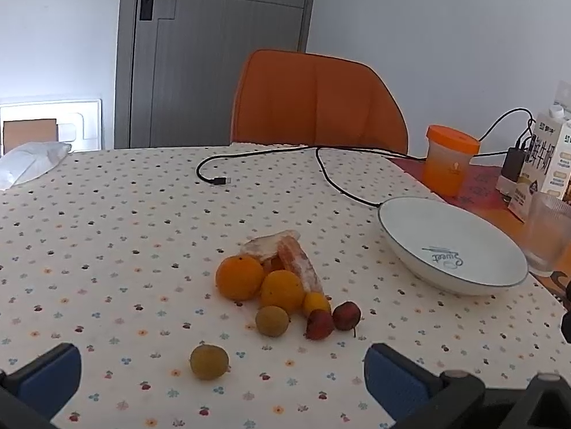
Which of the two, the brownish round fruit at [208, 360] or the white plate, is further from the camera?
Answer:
the white plate
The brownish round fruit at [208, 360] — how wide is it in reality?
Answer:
27 millimeters
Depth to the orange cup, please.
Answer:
646 millimeters
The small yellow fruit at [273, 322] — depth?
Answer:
343 millimeters
